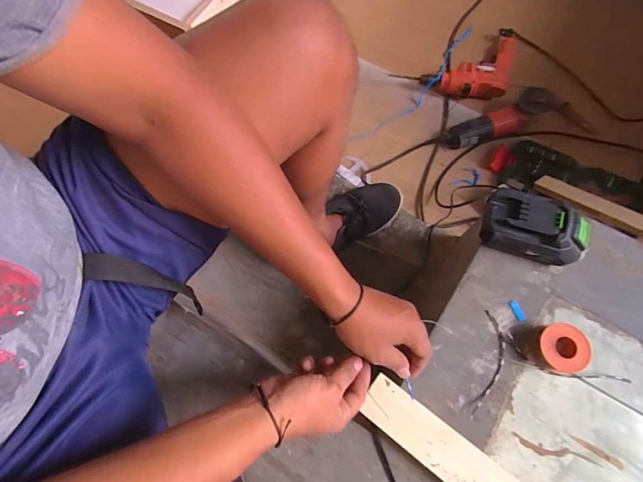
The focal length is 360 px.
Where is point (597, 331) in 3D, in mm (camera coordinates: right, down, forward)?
(354, 116, 467)

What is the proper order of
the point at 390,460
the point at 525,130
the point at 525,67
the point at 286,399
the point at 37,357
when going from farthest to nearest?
1. the point at 525,67
2. the point at 525,130
3. the point at 390,460
4. the point at 286,399
5. the point at 37,357

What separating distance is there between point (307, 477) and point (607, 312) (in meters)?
0.43

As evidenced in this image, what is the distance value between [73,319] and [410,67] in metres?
1.15

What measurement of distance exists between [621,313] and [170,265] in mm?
561

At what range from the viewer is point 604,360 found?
0.45 metres

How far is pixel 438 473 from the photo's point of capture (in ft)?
1.30

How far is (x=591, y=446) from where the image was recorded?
42.2cm

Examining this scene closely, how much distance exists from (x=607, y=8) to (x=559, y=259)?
1.18m

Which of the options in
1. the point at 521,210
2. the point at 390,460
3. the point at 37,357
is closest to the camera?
the point at 37,357

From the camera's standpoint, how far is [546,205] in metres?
0.48

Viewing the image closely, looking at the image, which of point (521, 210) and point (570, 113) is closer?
point (521, 210)

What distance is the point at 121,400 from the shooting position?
0.37 meters

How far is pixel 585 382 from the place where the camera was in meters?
0.44

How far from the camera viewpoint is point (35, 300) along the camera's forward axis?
24.8 cm

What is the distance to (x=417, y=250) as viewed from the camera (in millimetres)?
749

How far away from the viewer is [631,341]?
45.9 centimetres

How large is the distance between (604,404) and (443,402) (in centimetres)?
19.1

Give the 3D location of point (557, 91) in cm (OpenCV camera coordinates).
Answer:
(66.7, -42.2, 102.8)

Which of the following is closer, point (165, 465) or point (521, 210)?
point (165, 465)

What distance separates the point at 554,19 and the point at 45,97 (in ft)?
5.00

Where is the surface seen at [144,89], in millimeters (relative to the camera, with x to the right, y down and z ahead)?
(-115, -98, 237)

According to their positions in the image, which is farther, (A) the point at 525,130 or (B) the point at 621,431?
(A) the point at 525,130
